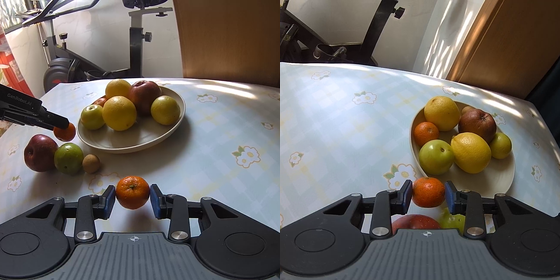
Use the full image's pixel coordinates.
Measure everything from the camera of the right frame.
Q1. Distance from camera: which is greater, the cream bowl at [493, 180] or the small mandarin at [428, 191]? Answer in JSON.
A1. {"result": "cream bowl"}

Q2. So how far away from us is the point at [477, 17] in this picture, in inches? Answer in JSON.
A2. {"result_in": 12.5}

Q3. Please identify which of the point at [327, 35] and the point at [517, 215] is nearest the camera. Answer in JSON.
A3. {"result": "point at [517, 215]"}

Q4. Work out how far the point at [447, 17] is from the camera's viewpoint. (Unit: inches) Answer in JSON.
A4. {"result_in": 20.4}

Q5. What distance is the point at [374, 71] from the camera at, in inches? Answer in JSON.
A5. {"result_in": 13.4}

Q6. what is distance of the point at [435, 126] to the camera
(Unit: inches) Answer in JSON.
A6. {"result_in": 9.4}

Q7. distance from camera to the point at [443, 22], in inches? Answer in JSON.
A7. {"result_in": 22.2}

